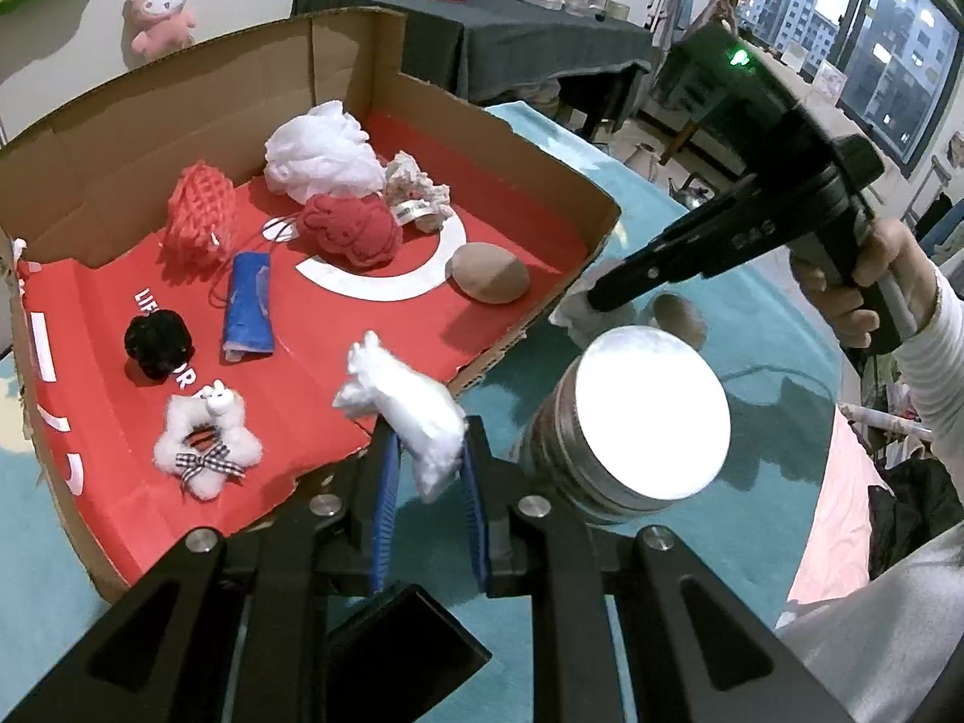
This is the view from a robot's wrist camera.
Q1. I'm trying to figure out if the white cotton wad at x=411, y=409 or the blue pouch at x=250, y=305 is closer to the camera. Which?
A1. The white cotton wad

Q2. Can you estimate how far the blue pouch at x=250, y=305 is from the metal lid at x=642, y=423, in cm?
A2. 21.1 centimeters

Q3. How much distance separates the camera from the black pom-pom at x=159, y=342, in cm?
A3. 19.6 centimeters

Q4. Work out which of the metal lid at x=642, y=423 and the open cardboard box at x=307, y=53 is closer to the camera.
A4. The metal lid

Q5. Would you say the cluttered dark table at x=495, y=26 or the red knitted toy at x=354, y=231 is farther from the camera?
A5. The cluttered dark table

